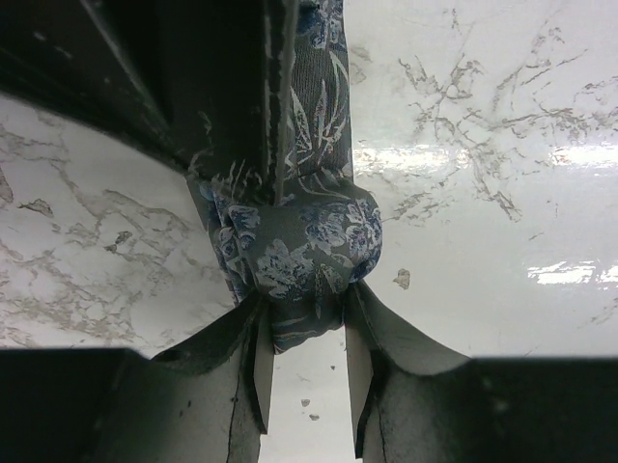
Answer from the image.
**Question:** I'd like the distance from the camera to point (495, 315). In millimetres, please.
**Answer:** 188 mm

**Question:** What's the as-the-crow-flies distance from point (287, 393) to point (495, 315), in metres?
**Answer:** 0.113 m

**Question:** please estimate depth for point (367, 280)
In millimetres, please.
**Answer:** 171 mm

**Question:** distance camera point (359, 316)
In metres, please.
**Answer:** 0.099 m

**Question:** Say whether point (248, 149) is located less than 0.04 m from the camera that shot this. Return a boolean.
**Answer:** false

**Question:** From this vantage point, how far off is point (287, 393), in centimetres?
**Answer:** 19.5 cm

